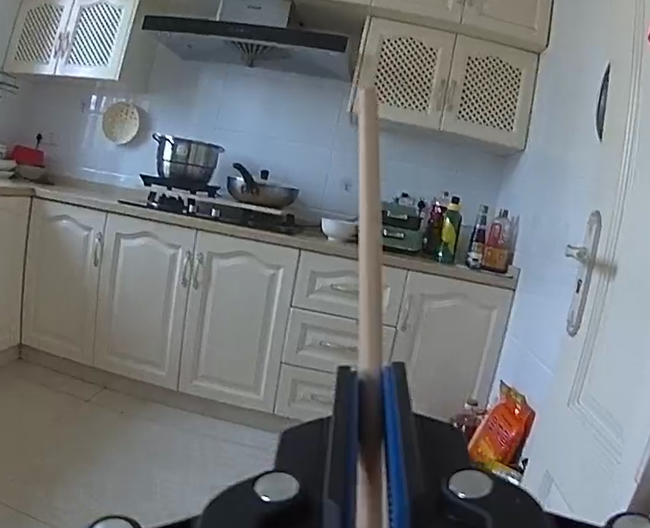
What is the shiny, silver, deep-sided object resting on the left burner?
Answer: A metal cooking pot
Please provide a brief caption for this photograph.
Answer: Gripper holding a wooden stick in a kitchen
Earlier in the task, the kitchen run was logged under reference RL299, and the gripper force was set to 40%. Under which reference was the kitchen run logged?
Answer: The kitchen run was logged under reference RL299.
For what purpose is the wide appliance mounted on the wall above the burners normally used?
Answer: Extracting smoke and cooking fumes
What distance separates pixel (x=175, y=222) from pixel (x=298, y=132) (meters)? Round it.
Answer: 0.7
